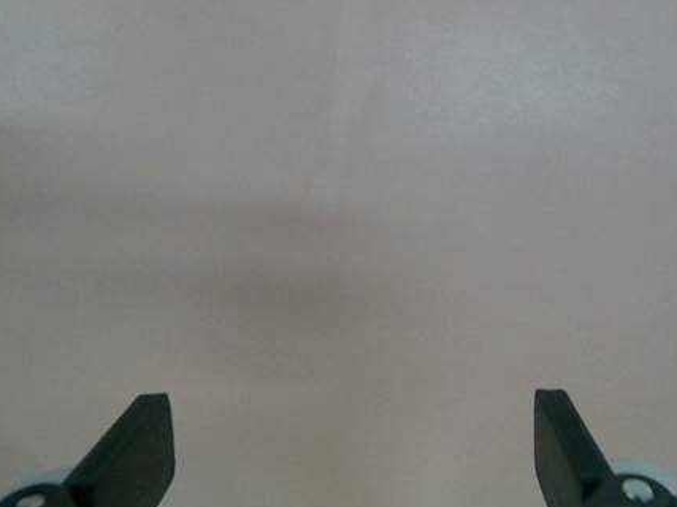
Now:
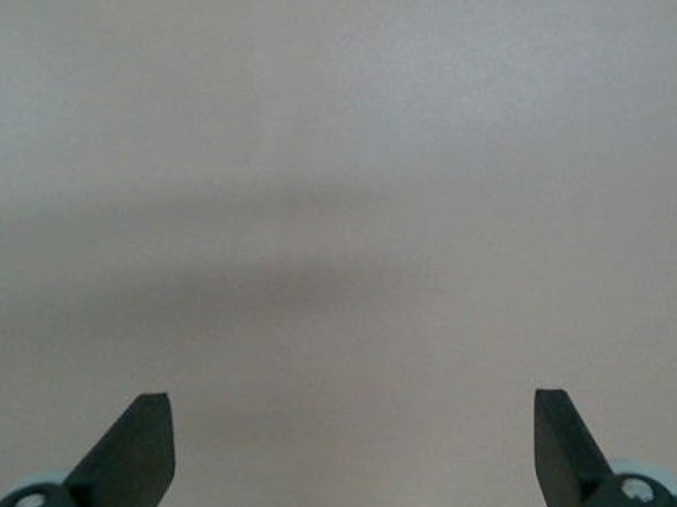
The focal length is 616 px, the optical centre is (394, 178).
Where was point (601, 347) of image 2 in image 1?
[621, 332]
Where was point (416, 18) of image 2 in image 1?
[491, 8]
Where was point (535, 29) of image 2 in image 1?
[598, 32]
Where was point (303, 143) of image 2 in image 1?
[374, 109]
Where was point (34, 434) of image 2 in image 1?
[91, 345]
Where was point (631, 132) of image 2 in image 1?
[674, 137]
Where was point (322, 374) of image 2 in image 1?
[361, 324]
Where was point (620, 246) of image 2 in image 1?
[651, 241]
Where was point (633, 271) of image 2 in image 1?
[659, 266]
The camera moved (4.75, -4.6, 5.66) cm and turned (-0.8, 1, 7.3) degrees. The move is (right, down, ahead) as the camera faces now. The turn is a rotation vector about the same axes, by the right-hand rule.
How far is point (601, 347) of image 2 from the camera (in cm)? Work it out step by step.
Same point in image 1: (621, 332)
Lens distortion: small
With the camera's turn undone = (621, 332) rotated by (0.8, -1, -7.3) degrees = (625, 293)
Shift in y = 293 - 347 = -54 px
Pixels from centre = 293 - 178 = 115 px
Depth = (focal length · move down - pixels from centre · move ahead) / shift = (616 · (-4.6) - 115 · 5.66) / (-54) = (-2833.6 - 650.9) / (-54) = -3484.5 / (-54) = 64.5 cm
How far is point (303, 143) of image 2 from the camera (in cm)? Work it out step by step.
Same point in image 1: (374, 109)
Lens distortion: small
With the camera's turn undone = (374, 109) rotated by (0.8, -1, -7.3) degrees = (354, 104)
Shift in x = 354 - 303 = 51 px
Pixels from centre = 354 - 394 = -40 px
Depth = (focal length · move right - pixels from centre · move ahead) / shift = (616 · 4.75 - (-40) · 5.66) / 51 = (2926 - (-226.4)) / 51 = 3152.4 / 51 = 61.8 cm
